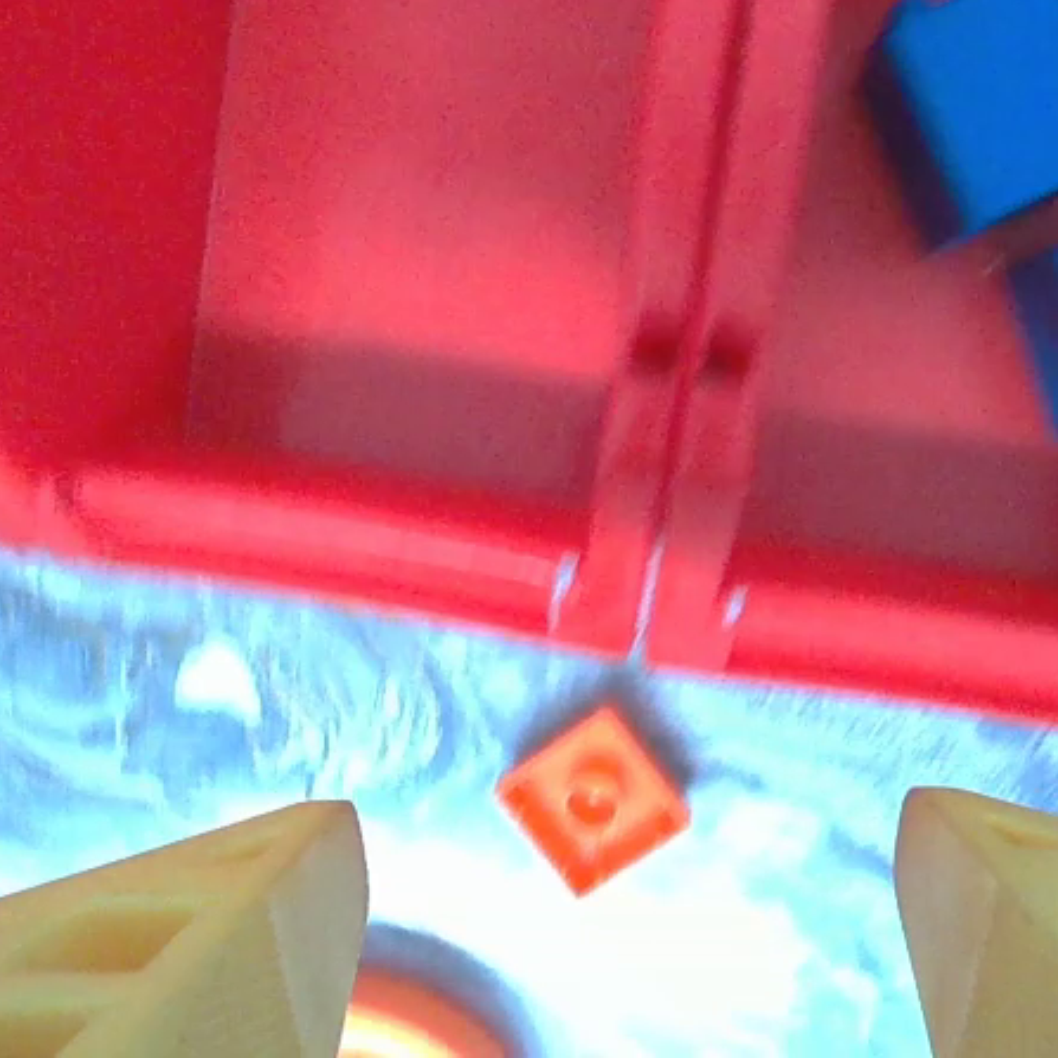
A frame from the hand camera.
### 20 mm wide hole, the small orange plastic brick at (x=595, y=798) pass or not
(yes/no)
no

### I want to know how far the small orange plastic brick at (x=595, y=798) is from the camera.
~20.8 cm

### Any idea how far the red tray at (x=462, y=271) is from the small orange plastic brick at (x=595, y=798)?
~12.1 cm

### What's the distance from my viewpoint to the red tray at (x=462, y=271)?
~20.3 cm

